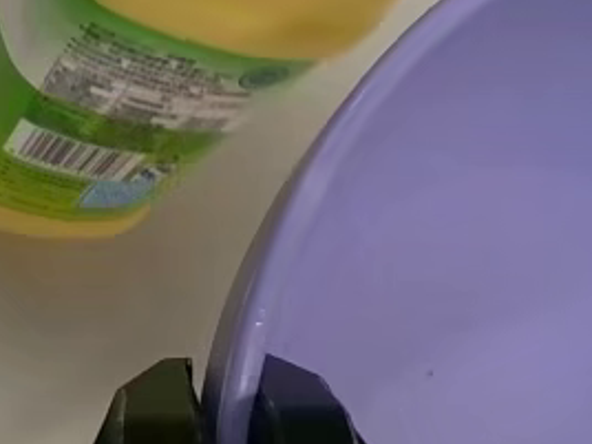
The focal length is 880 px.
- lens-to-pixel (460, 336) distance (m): 0.133
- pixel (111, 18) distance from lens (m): 0.142
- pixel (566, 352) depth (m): 0.141
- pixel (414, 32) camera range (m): 0.093
